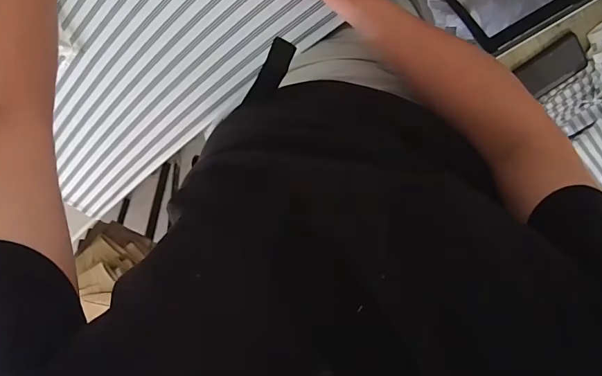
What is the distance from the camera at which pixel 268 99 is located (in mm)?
399

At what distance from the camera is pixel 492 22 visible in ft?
3.35

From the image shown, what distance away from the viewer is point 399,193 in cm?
42.1

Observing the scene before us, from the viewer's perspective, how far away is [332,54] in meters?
0.52

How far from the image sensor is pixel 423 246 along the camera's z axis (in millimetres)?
441
